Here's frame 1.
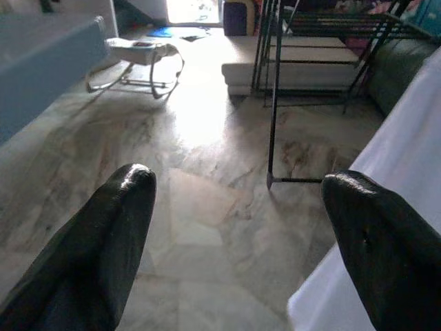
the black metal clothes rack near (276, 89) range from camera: 0.95 m
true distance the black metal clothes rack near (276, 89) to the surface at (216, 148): 0.41 m
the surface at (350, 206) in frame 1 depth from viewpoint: 0.08 m
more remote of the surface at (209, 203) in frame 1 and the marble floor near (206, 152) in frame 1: the marble floor near (206, 152) in frame 1
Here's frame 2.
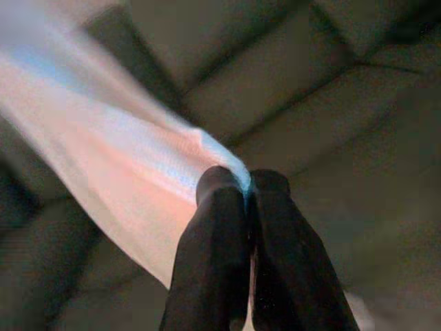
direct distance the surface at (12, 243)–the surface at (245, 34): 0.96 m
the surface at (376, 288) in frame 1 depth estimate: 0.07 m
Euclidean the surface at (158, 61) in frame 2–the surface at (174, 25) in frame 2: 0.11 m
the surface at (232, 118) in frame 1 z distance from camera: 1.45 m
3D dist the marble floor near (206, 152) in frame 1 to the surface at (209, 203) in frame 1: 0.30 m
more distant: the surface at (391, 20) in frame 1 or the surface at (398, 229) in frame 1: the surface at (391, 20) in frame 1
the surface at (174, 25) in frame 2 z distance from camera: 0.83 m
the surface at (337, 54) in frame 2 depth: 0.85 m
